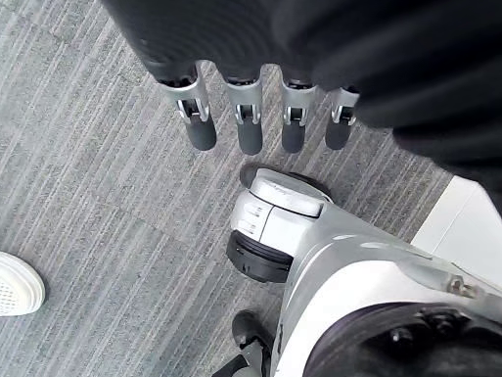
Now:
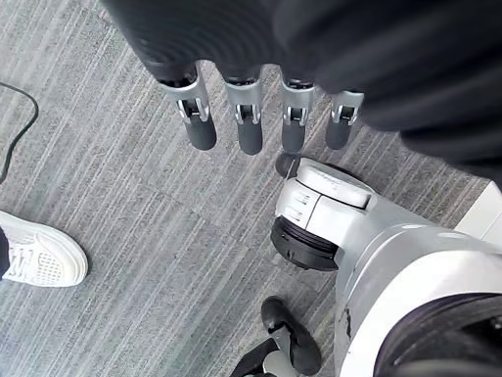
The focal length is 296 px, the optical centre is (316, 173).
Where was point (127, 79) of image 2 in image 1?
[81, 95]
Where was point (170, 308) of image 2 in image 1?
[136, 331]
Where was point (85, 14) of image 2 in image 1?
[35, 30]
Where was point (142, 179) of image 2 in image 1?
[100, 197]
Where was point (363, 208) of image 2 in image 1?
[316, 217]
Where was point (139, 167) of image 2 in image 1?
[96, 185]
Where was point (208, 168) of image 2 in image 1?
[170, 183]
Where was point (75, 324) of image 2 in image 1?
[35, 354]
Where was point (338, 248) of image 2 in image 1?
[292, 259]
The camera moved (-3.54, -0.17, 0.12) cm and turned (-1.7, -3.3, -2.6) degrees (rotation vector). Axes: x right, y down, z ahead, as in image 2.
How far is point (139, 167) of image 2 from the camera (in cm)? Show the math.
In image 1: (96, 185)
Lens distortion: small
With the camera's turn undone = (96, 185) rotated by (1.7, 3.3, 2.6) degrees = (121, 167)
Shift in x = 121 − 139 = -18 px
Pixels from centre = 121 − 316 = -195 px
Depth = (focal length × move right − pixels from centre × move ahead) / shift = (296 × (-3.54) − (-195) × 0.12) / (-18) = (-1047.84 − (-23.4)) / (-18) = -1024.44 / (-18) = 56.9 cm
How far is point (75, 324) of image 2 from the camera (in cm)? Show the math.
In image 1: (35, 354)
Lens distortion: too large to triangulate
Estimated depth ≈ 64.3 cm
